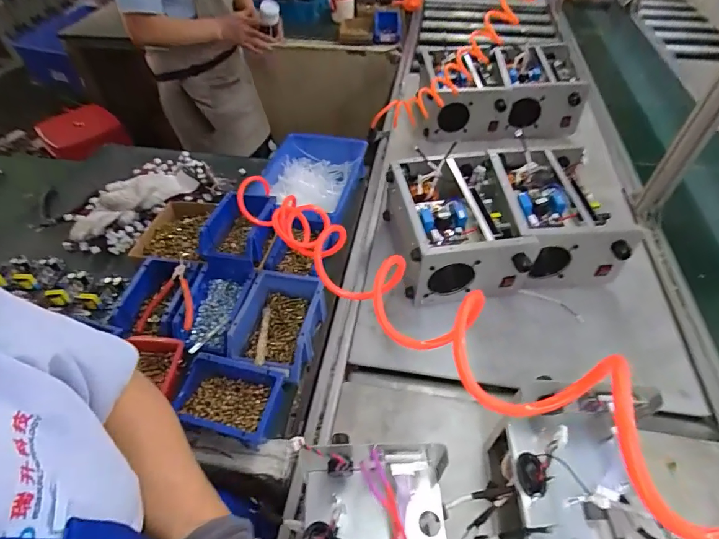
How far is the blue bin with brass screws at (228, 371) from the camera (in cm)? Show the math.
Endpoints: (179, 389), (280, 421)
Real size ≈ 15.7 cm
Size in the image = √((280 - 179)² + (421 - 389)²) = 106 px
Focal length ≈ 410 px
Depth = focal length · real size / size in the image = 410 · 15.7 / 106 = 60.7 cm
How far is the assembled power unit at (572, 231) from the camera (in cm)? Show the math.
Endpoints: (494, 150), (613, 278)
Real size ≈ 35.9 cm
Size in the image = √((613 - 494)² + (278 - 150)²) = 175 px
Depth = focal length · real size / size in the image = 410 · 35.9 / 175 = 84.1 cm
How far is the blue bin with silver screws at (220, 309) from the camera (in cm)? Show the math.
Endpoints: (232, 259), (194, 352)
Real size ≈ 17.3 cm
Size in the image = √((232 - 194)² + (352 - 259)²) = 100 px
Depth = focal length · real size / size in the image = 410 · 17.3 / 100 = 70.9 cm
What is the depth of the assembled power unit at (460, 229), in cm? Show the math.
Endpoints: (391, 239), (538, 240)
Real size ≈ 29.2 cm
Size in the image = √((538 - 391)² + (240 - 239)²) = 147 px
Depth = focal length · real size / size in the image = 410 · 29.2 / 147 = 81.4 cm
